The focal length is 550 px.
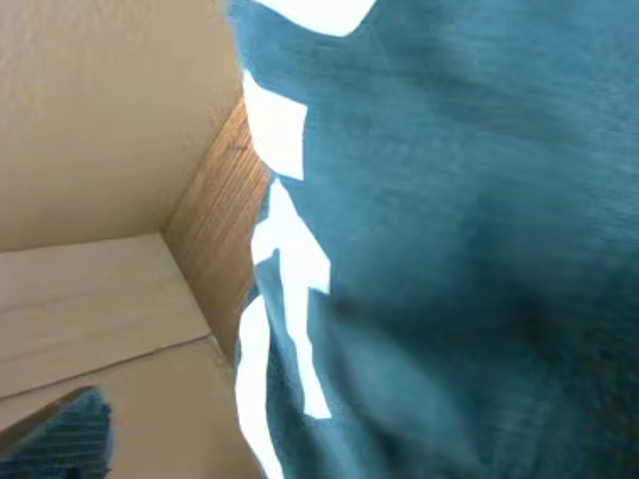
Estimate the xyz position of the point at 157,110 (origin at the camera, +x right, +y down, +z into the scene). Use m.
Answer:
(-0.114, -0.092, 0.397)

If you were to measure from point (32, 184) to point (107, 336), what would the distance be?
128mm

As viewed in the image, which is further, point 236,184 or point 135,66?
point 236,184

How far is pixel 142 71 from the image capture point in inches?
14.14

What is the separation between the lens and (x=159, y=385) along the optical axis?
17.46 inches

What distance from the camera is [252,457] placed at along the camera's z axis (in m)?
0.45

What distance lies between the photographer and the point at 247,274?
1.463 feet

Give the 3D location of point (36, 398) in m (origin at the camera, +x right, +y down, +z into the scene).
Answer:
(-0.192, 0.108, 0.394)

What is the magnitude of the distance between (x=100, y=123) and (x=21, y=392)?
18.9 centimetres

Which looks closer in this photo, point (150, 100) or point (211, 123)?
point (150, 100)

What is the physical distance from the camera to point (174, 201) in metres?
0.50

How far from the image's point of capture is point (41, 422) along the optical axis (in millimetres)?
82

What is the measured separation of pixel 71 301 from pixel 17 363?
62 millimetres

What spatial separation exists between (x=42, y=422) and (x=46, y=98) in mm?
306

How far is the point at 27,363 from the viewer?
40.2 cm

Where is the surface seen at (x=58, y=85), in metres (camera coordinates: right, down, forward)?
(-0.154, -0.092, 0.335)

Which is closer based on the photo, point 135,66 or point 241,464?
point 135,66

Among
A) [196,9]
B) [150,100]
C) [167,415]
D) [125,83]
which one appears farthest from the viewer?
[167,415]

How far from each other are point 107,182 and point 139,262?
9.1 cm

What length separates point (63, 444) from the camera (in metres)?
0.09

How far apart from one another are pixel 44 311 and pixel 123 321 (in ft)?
0.19

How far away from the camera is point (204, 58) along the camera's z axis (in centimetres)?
37.7

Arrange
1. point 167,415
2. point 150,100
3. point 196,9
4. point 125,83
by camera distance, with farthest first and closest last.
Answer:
point 167,415 → point 150,100 → point 125,83 → point 196,9
